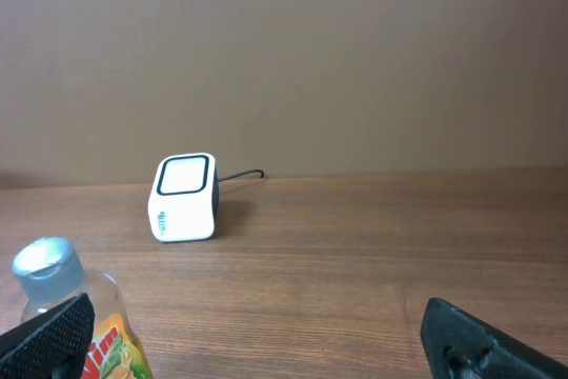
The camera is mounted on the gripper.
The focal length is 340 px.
Prompt: For the next grasp on the grey-capped bottle at pixel (54, 278), shift left or shift right?
Response: Left

Prompt: Ignoring left-right and up-down, how far ahead of the fingers along the tool axis is the grey-capped bottle at pixel (54, 278)?
Response: About 65 mm

